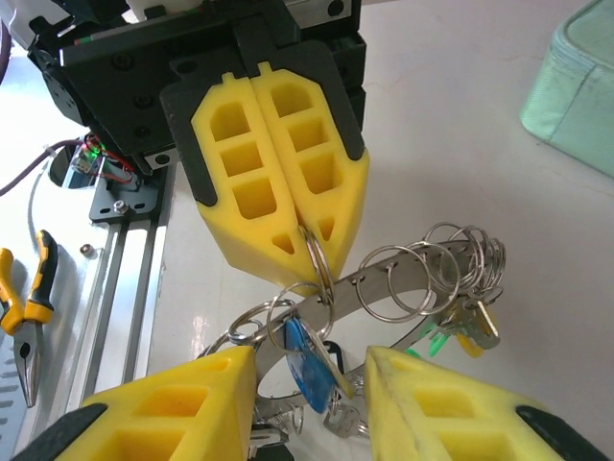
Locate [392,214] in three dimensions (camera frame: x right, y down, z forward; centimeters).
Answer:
(8.0, -1.4, 34.3)

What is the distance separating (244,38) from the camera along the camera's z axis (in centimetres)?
11.3

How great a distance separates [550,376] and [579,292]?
74 mm

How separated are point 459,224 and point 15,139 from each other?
0.519 meters

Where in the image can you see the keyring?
(357, 284)

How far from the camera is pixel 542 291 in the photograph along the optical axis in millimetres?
289

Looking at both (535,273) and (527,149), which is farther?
(527,149)

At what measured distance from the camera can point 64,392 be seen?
0.918ft

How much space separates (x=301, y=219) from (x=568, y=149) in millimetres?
361

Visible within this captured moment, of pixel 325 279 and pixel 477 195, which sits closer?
pixel 325 279

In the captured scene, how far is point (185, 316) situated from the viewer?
30.6cm

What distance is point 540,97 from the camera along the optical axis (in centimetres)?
35.5

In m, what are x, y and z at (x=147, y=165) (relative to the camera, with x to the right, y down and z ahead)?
(-0.066, -0.027, 0.156)

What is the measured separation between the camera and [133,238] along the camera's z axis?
1.169ft

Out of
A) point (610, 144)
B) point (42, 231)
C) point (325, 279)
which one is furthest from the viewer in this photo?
point (42, 231)

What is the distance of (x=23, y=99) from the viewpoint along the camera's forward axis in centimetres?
50.7

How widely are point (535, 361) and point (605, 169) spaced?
0.650 ft

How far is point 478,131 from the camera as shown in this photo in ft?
1.286
